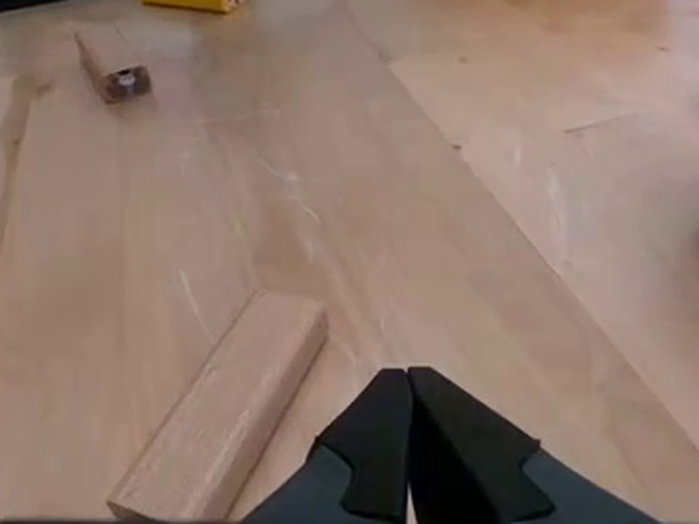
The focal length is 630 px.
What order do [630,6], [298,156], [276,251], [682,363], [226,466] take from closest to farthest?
[226,466], [682,363], [276,251], [298,156], [630,6]

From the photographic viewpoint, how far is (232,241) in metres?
0.23

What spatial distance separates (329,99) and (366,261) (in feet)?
0.40

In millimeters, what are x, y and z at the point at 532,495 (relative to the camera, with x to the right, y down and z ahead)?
(18, 23, 61)

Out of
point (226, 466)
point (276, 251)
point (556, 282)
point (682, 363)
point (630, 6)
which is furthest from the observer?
point (630, 6)

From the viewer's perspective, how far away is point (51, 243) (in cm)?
24.2

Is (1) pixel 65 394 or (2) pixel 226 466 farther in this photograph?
(1) pixel 65 394

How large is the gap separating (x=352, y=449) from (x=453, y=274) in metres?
0.14

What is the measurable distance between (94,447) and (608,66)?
0.933 feet

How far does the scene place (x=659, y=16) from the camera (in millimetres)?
351

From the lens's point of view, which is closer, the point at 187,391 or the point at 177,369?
the point at 187,391

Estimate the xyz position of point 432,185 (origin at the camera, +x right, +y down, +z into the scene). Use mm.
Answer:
(33, -30, 249)

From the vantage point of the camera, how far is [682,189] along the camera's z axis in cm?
23.4

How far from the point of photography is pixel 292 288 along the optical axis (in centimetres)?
21.1

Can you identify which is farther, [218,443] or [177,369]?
[177,369]

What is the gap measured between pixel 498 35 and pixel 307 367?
0.813 feet

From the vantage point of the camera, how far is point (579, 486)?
0.207 ft

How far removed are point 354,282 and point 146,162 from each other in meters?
0.13

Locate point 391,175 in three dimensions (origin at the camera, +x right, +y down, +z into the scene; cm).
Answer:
(1.7, -3.5, 25.7)

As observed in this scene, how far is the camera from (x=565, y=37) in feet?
1.12

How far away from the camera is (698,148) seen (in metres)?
0.25

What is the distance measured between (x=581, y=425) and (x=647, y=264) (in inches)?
2.79

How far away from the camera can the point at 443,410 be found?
0.08 metres
